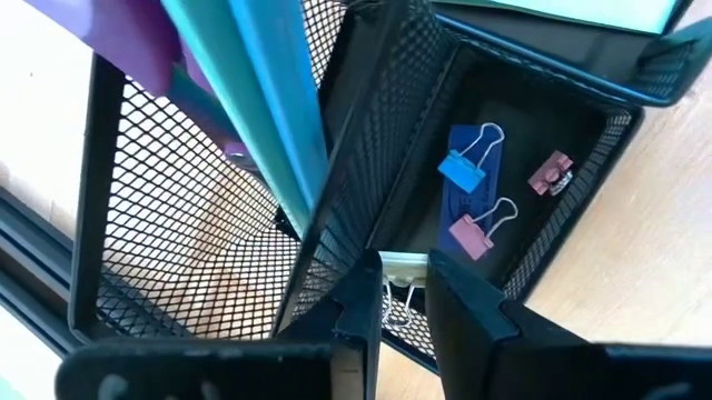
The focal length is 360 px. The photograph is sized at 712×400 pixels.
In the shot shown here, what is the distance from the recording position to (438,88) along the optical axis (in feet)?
0.435

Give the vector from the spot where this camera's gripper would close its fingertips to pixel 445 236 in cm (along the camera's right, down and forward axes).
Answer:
(2.6, -0.6, 3.9)

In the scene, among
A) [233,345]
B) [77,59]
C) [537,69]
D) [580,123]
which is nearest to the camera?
[233,345]

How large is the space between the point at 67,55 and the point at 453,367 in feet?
0.862

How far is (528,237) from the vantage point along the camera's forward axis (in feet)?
0.461

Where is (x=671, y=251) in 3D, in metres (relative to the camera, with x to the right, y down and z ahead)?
(0.110, 0.017, 0.126)

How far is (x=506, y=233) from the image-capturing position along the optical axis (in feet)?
0.469

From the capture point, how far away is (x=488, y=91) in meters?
0.136

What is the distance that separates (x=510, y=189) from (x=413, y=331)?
70 millimetres

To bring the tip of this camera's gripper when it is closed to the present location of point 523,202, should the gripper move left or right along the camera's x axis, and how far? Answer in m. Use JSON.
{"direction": "right", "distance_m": 0.053}

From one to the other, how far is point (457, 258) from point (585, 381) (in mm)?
117

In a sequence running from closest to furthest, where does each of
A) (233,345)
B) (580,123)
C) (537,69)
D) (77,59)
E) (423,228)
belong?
1. (233,345)
2. (537,69)
3. (580,123)
4. (423,228)
5. (77,59)

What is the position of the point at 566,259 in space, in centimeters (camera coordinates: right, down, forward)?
(8.0, 2.2, 13.8)

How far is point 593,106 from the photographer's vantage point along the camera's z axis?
0.399 feet

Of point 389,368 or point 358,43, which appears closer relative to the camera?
point 358,43

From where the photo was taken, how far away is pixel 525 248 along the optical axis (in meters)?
0.141

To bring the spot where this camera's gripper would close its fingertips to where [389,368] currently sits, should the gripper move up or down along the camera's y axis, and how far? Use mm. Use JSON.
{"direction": "down", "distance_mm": 61}

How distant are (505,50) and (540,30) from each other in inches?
1.71

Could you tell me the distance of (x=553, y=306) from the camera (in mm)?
143

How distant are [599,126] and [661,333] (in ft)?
0.265

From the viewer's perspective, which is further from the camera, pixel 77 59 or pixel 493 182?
pixel 77 59

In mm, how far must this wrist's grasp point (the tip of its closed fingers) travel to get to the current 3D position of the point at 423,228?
49

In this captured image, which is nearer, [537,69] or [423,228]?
[537,69]

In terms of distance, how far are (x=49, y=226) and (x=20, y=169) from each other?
4.4 centimetres

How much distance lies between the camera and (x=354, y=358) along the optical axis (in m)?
0.048

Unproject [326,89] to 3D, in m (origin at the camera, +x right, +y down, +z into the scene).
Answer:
(-0.014, -0.049, 0.154)

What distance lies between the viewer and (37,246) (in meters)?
0.239
